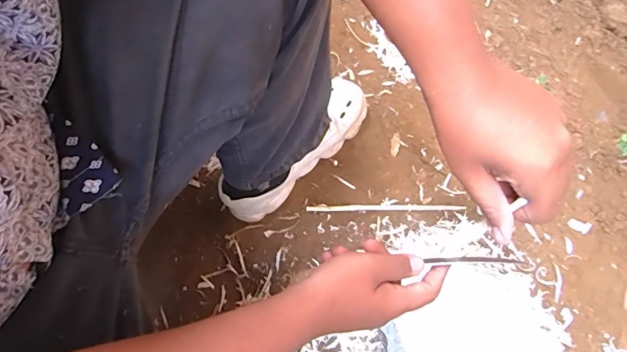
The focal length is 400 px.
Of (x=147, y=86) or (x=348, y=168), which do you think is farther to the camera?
(x=348, y=168)

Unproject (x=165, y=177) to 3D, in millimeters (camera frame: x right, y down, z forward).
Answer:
(-134, 2, 364)

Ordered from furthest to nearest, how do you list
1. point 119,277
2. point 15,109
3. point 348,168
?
point 348,168, point 119,277, point 15,109

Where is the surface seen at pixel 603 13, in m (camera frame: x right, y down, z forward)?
(0.694, -0.388, 0.959)

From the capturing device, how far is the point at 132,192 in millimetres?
334

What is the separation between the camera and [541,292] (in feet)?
2.13

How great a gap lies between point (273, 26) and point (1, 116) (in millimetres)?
185

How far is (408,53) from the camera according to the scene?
0.933 feet

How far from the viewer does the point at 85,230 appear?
0.31 metres

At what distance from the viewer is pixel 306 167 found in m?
0.67

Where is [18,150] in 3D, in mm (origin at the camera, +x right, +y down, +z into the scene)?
(-171, -15, 231)

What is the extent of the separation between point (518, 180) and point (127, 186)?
0.30m

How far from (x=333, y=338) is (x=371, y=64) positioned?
47.9 centimetres

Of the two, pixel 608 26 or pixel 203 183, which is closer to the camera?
pixel 203 183

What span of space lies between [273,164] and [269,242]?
0.17m

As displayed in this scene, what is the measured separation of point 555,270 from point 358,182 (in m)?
0.37

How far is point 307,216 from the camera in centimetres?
66.0

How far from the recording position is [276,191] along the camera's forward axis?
24.93 inches

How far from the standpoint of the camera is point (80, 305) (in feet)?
1.01

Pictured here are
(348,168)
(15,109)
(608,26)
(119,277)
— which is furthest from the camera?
(608,26)

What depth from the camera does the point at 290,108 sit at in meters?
0.43

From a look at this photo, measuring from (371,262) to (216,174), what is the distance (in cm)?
45.8
